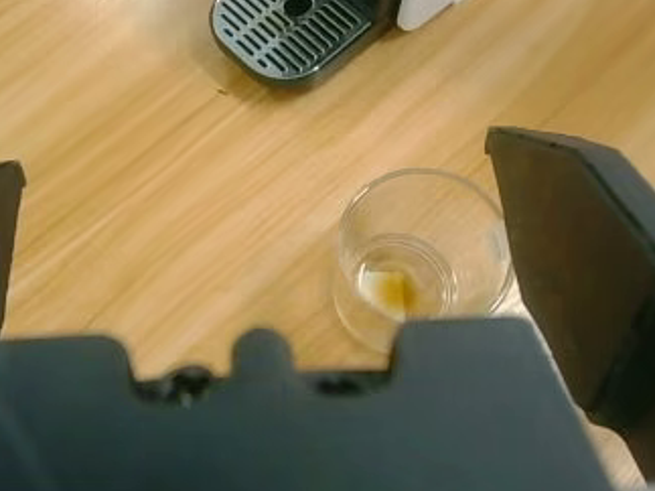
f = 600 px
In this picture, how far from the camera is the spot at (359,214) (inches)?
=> about 13.6 inches
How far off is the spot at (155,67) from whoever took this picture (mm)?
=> about 372 millimetres
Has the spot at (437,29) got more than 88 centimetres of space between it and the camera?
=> no
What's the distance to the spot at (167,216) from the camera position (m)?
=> about 0.341 metres
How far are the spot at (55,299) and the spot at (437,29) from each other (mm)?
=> about 286 millimetres
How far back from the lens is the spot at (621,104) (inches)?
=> about 14.8 inches
